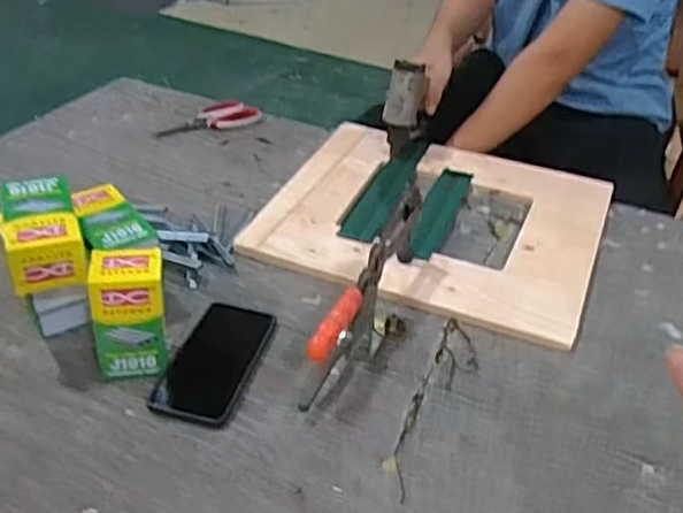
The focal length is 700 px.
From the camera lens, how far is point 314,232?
2.912 feet

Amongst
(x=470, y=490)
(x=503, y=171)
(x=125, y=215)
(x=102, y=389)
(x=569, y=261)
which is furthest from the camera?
(x=503, y=171)

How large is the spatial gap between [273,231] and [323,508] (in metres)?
0.392

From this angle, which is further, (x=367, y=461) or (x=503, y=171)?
(x=503, y=171)

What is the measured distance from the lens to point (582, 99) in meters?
1.205

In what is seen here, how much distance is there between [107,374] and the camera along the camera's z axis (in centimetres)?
66.6

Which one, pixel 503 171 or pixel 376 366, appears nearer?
pixel 376 366

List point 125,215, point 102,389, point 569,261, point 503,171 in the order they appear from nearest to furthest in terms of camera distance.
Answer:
1. point 102,389
2. point 125,215
3. point 569,261
4. point 503,171

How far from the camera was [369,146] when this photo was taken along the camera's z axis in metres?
1.093

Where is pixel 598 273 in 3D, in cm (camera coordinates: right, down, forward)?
(32.4, 2.1, 88.0)

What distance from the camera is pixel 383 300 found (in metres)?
0.796

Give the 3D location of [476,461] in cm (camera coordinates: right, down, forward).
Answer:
(12.2, 18.5, 63.0)

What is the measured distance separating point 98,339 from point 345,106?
1.995 meters

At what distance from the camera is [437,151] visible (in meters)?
1.104

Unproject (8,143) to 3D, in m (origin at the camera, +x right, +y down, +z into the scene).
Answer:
(-0.496, -0.169, 1.041)

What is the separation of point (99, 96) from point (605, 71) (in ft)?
2.880

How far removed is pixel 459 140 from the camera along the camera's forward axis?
113.0 cm

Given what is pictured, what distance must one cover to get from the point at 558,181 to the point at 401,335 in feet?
1.427

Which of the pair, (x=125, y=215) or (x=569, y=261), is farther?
(x=569, y=261)

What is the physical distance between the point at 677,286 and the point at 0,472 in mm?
770

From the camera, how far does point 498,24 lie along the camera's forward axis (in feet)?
4.157

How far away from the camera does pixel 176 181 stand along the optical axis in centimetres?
99.5

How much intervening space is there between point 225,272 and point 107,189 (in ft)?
0.531
